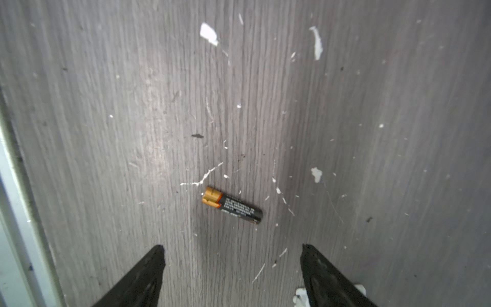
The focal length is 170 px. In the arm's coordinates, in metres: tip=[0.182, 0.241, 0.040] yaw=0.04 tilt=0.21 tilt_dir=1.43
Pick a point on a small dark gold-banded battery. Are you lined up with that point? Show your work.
Small dark gold-banded battery: at (217, 199)
Where the gripper would land: (230, 216)
Offset right in the image ≈ -0.009 m
Offset up in the image ≈ 0.018 m
Image right, in the arm's axes = (cos(yaw), sin(yaw)) = (cos(0.04), sin(0.04)) = (0.999, 0.040)
Image up, in the arm's axes = (-sin(yaw), cos(yaw)) = (-0.040, 0.999)
Move = offset right * image right + offset up * image up = -0.009 * (0.999, 0.040) + 0.018 * (-0.040, 0.999) = (-0.010, 0.018) m
Target = tip + move = (0.182, 0.241) + (-0.010, 0.018) = (0.172, 0.259) m
Distance to move = sqrt((-0.010)^2 + 0.018^2) = 0.021 m
Lined up (within 0.02 m)? 0.021 >= 0.02, so no
